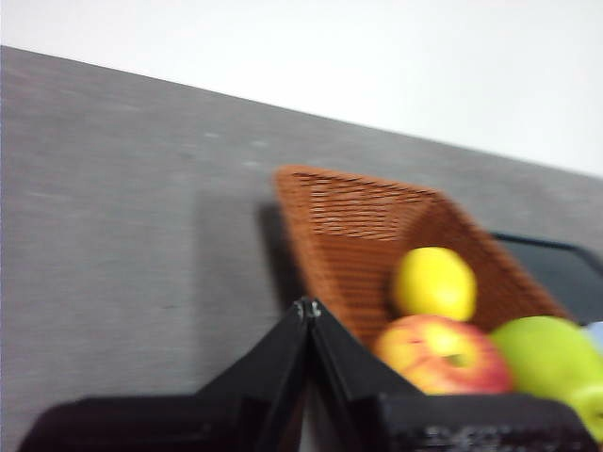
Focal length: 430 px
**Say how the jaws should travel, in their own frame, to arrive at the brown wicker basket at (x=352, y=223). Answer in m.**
right: 0.04 meters, down: 0.07 meters, forward: 0.29 meters

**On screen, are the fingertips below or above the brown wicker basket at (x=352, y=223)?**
below

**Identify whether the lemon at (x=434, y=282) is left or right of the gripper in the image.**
right

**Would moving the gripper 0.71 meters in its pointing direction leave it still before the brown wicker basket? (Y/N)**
N

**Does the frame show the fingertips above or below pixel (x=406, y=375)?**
above

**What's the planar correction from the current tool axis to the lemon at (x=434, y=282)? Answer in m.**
right: 0.09 meters, down: 0.07 meters

